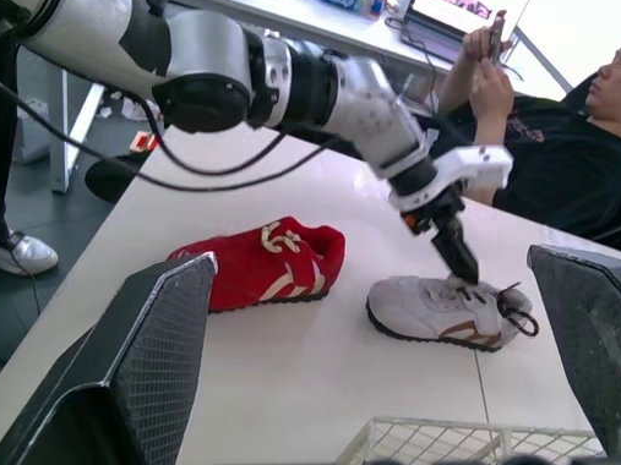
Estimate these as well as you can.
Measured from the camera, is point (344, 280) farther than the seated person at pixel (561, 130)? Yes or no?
no

